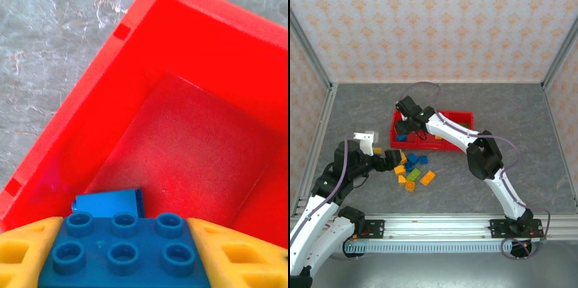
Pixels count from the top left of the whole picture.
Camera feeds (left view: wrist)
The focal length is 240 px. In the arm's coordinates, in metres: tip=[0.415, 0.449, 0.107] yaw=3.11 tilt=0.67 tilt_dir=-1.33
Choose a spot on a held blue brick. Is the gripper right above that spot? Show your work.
Held blue brick: pixel (123, 243)
Where the gripper would land: (127, 230)
Offset right in the image ~ 0.004 m
Offset up in the image ~ 0.000 m
Image right, in the arm's axes = (cos(yaw), sin(yaw)) = (cos(3.11), sin(3.11)) = (-1.000, 0.032)
Image up, in the arm's axes = (-sin(yaw), cos(yaw)) = (-0.032, -1.000)
Move = offset right * image right + offset up * image up = 0.004 * (-1.000, 0.032) + 0.000 * (-0.032, -1.000) = (-0.004, 0.000) m
New position = tip + move = (0.415, 0.449) + (-0.004, 0.000) = (0.411, 0.449) m
Distance to move = sqrt((-0.004)**2 + 0.000**2) = 0.004 m
Lined up (within 0.02 m)? 0.004 < 0.02, so yes
